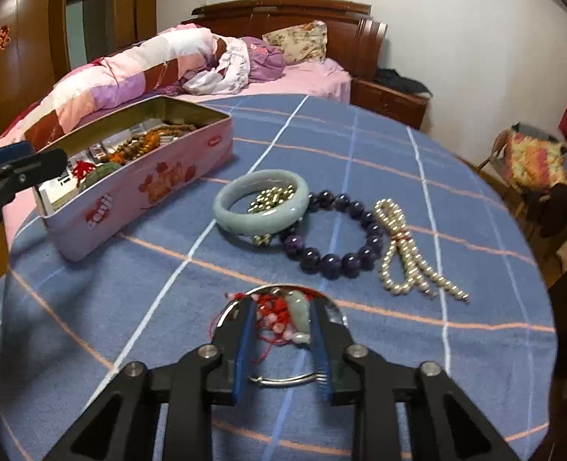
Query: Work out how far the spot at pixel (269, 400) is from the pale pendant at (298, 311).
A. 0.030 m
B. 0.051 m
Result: B
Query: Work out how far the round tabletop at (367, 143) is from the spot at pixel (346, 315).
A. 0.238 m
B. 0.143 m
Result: A
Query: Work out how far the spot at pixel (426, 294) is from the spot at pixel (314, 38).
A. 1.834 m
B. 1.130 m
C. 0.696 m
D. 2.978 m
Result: A
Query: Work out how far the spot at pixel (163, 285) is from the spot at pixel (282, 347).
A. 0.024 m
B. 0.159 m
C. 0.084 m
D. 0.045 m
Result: C
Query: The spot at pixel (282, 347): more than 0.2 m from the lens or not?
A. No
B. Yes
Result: A
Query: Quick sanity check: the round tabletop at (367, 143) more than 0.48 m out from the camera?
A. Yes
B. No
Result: B
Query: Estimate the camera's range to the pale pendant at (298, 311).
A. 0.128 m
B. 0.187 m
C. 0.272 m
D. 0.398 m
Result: A
